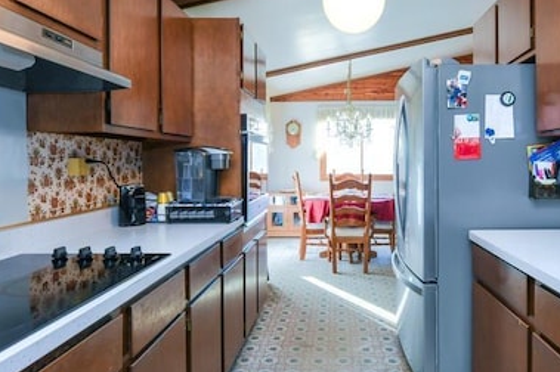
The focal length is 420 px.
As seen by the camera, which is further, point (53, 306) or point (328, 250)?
point (328, 250)

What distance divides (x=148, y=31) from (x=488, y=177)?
1778 mm

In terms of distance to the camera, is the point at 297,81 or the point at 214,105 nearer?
the point at 214,105

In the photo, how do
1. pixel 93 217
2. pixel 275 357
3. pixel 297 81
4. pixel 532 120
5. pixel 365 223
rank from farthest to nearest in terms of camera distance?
pixel 297 81 > pixel 365 223 > pixel 275 357 > pixel 93 217 > pixel 532 120

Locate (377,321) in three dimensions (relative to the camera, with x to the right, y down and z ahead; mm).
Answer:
(729, 991, 3085)

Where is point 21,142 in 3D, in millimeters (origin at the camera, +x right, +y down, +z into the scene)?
(-1026, -179, 1842)

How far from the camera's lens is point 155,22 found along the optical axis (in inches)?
86.8

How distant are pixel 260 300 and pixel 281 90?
14.5 feet

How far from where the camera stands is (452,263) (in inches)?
77.1

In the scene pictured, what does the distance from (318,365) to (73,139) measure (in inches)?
70.6

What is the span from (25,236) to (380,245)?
175 inches

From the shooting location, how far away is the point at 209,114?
8.87 ft

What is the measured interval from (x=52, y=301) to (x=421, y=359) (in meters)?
1.67

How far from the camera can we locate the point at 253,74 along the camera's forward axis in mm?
3184

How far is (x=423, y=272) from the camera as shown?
1.99 meters

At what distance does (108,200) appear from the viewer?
2.47 meters

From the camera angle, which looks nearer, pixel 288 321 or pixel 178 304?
pixel 178 304

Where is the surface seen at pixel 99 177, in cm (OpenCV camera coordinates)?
(-94, -5, 239)

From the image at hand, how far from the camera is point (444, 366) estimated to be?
199cm

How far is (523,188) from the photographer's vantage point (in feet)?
6.21

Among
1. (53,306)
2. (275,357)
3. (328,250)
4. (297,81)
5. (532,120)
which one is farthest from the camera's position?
(297,81)

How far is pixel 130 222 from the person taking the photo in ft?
7.89

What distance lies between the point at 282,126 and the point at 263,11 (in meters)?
3.56
